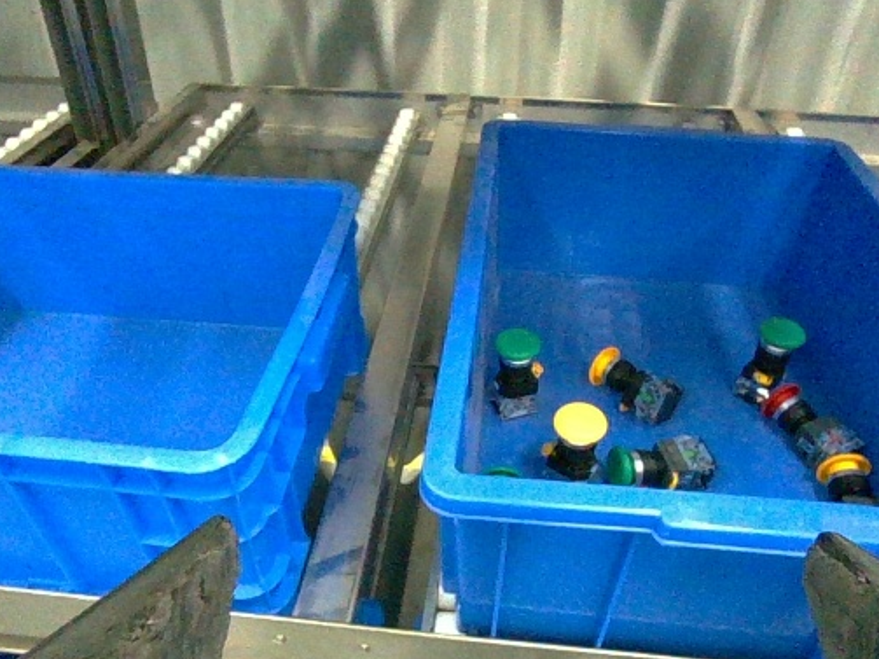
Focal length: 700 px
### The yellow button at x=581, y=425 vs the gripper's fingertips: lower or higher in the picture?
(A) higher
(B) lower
A

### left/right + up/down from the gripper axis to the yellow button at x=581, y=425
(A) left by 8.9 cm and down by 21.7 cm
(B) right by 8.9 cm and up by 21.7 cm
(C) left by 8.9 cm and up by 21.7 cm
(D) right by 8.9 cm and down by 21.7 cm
D

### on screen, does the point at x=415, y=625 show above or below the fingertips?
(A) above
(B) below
B

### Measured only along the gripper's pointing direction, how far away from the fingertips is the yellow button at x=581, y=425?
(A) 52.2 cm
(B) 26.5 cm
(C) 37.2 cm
C

